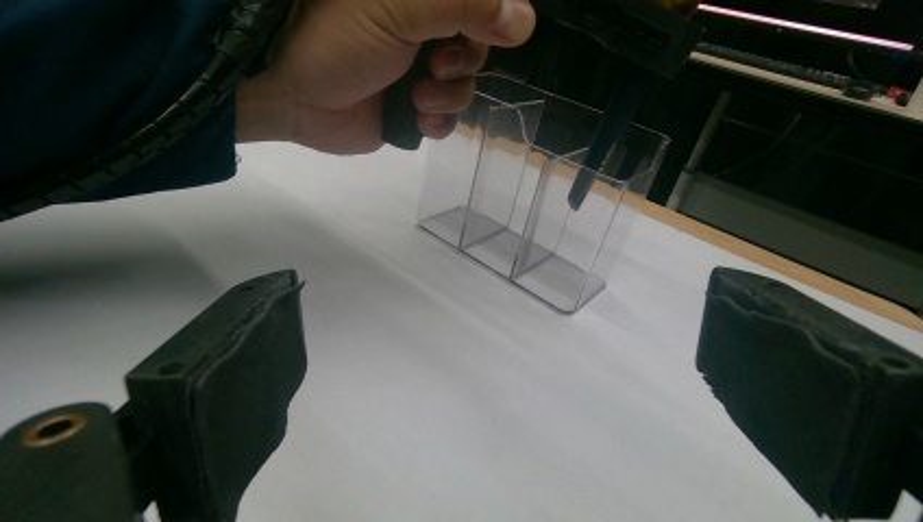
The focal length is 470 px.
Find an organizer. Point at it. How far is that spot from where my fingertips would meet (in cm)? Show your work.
Where the fingertips would meet: at (497, 297), depth ≈ 11.2 cm
Organizer: at (503, 168), depth ≈ 26.5 cm
Forward = object depth - fingertip depth = 26.5 - 11.2 = 15.3 cm
Right of the fingertips ≈ 1.6 cm
Down from the fingertips ≈ -6.1 cm
Straight-line distance = sqrt(forward^2 + right^2 + down^2) = sqrt(15.3^2 + 1.6^2 + (-6.1)^2) = 16.5 cm
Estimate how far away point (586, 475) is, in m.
0.188
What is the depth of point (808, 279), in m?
0.423
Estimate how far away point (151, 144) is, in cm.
17.4
